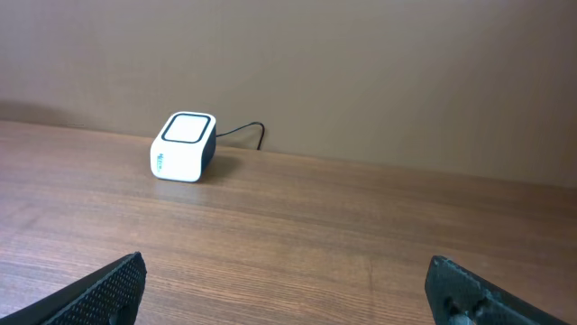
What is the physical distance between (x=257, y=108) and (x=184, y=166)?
20.4 centimetres

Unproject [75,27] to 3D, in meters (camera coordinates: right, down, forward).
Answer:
(-0.433, -0.276, 0.596)

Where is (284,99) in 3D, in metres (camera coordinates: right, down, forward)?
(-0.003, -0.126, 0.596)

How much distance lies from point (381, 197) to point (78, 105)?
0.694 metres

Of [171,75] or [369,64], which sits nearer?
[369,64]

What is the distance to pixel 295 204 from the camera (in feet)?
1.522

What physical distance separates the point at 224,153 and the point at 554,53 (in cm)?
62.3

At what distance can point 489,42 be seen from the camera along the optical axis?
19.77 inches

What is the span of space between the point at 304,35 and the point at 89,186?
0.450m

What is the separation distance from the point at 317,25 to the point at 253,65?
14.2cm

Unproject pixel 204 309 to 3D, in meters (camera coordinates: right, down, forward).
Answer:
(-0.080, 0.145, 0.286)

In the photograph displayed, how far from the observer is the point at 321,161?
0.617 meters

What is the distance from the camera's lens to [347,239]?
396mm

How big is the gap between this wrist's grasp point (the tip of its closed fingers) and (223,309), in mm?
230

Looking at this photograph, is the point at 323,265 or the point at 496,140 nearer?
the point at 323,265

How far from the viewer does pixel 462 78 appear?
1.745 feet

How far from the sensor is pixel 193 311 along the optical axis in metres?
0.283

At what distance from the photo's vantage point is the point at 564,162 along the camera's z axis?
22.38 inches

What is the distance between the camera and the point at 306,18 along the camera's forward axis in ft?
1.730

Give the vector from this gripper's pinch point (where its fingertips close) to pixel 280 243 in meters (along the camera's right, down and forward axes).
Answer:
(-0.006, 0.071, 0.285)

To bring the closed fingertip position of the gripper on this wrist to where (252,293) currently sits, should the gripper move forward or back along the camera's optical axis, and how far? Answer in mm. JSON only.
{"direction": "forward", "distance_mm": 211}

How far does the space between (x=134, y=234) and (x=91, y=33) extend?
1.533ft

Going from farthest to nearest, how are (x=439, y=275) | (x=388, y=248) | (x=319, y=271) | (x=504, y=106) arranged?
1. (x=504, y=106)
2. (x=388, y=248)
3. (x=319, y=271)
4. (x=439, y=275)

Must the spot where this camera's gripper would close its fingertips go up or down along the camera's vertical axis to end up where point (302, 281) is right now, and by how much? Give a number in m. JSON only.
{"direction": "down", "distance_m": 0.098}

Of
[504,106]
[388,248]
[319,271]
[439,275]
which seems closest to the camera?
[439,275]

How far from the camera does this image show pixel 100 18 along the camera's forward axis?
0.580 m

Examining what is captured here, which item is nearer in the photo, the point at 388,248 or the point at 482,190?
the point at 388,248
